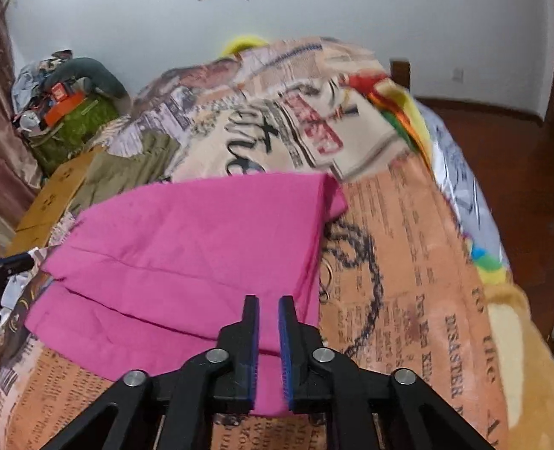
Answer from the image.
The spot at 435,135 has a depth from the camera of 34.8 cm.
The spot at 437,186 has a depth from the camera of 25.0 cm.
The spot at 97,254 has a depth from the camera of 22.1 cm.
The spot at 150,329 has a depth from the camera of 17.4 cm.
The spot at 456,319 has a depth from the camera of 16.4 cm.
